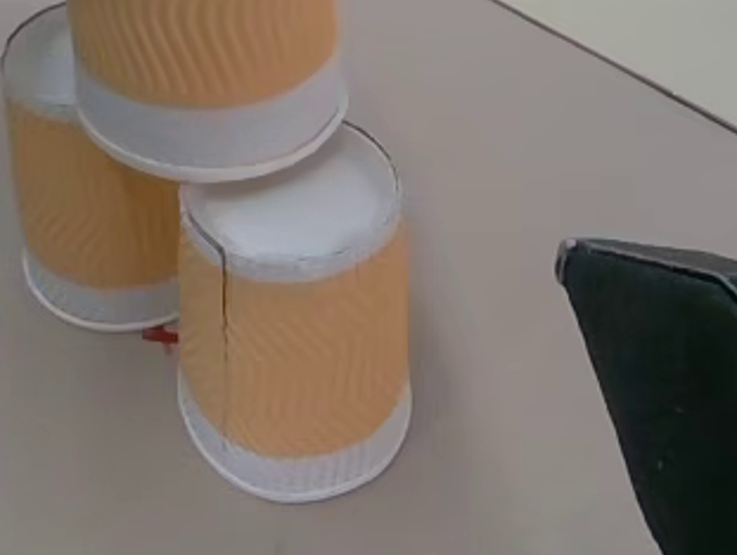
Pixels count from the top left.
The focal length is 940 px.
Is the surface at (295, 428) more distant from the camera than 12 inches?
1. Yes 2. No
2
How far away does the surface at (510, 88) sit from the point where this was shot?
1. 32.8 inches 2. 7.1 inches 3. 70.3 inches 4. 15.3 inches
4
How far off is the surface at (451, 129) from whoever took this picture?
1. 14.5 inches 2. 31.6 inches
1
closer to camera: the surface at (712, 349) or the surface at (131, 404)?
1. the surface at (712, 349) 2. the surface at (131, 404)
1
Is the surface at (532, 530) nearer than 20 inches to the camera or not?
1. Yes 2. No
1
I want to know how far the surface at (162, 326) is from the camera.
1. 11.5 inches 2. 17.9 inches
1
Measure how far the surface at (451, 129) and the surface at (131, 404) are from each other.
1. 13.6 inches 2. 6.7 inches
2
